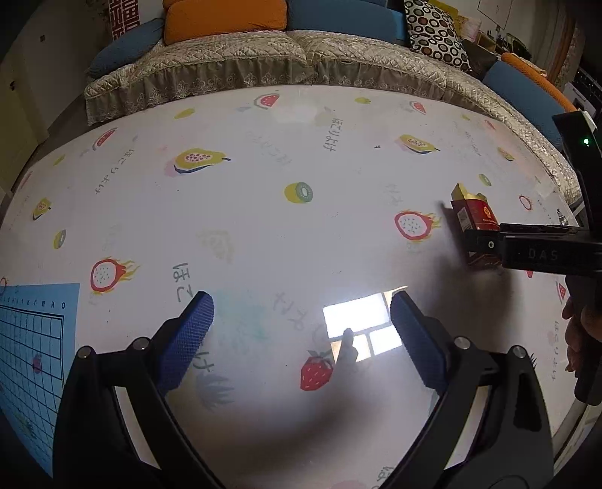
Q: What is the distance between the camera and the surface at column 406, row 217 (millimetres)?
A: 205 mm
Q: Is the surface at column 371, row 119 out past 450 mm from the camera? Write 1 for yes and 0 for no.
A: 0
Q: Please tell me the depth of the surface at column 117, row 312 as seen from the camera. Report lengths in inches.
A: 5.2 in
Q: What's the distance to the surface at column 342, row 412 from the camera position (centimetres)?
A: 11.6 cm
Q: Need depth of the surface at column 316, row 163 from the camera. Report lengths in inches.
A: 9.2 in
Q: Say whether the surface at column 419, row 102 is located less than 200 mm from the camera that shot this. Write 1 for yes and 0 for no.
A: 0
